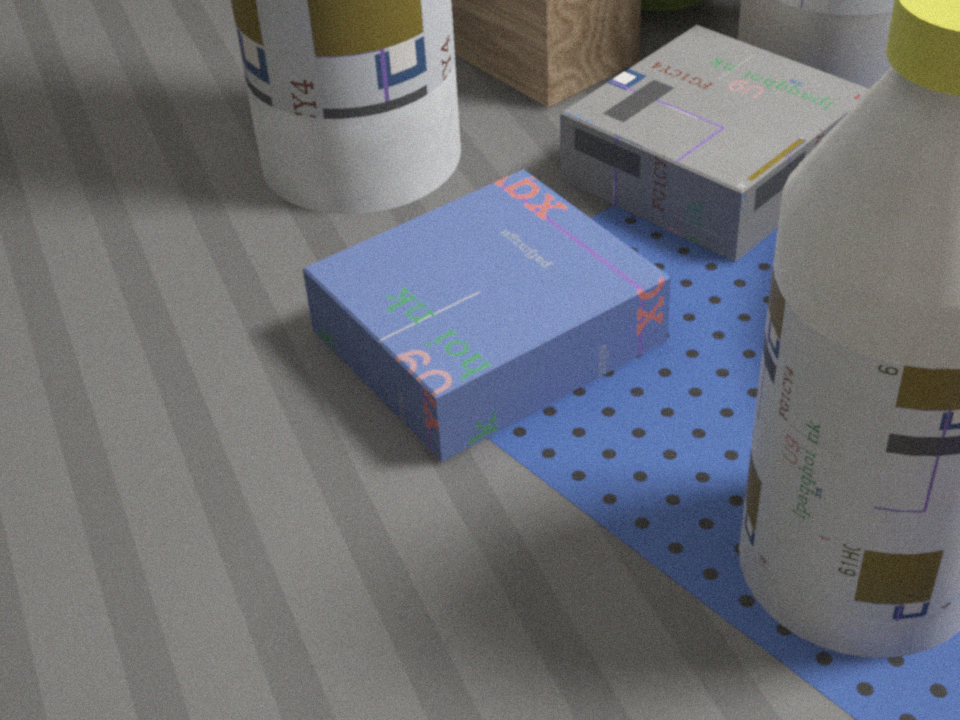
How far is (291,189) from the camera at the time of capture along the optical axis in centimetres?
49.9

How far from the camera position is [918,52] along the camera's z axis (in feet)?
0.84

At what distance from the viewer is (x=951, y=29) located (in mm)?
249

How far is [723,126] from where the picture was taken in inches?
18.63

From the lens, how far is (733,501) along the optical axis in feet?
1.26

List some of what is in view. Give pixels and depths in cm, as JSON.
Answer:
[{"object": "box", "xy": [486, 310], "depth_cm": 41.0}]

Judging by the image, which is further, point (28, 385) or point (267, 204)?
point (267, 204)

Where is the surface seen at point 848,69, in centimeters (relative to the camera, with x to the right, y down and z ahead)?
(14.0, -11.0, 52.1)

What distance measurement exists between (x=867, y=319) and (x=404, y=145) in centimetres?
24.1

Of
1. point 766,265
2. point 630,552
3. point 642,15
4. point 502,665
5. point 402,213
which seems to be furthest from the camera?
point 642,15

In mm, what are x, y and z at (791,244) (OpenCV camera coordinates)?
(65, -24, 288)

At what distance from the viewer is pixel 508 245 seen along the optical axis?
43.3 cm

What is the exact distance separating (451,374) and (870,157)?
0.15 m

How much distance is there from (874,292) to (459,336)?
15.4 centimetres

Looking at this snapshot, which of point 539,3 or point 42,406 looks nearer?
point 42,406

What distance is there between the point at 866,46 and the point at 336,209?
207 millimetres

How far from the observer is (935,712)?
332mm

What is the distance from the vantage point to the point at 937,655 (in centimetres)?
34.4
